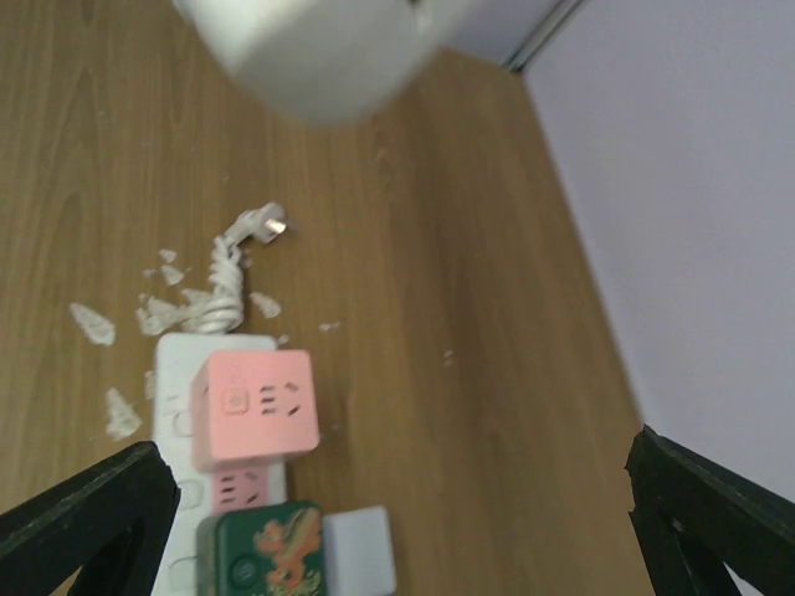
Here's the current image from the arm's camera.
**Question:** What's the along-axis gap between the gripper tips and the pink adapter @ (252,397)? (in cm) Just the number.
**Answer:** 14.5

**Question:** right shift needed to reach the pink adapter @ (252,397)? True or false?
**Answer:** False

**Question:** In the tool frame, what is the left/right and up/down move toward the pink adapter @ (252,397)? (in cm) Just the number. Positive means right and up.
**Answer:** [-8.1, -9.5]

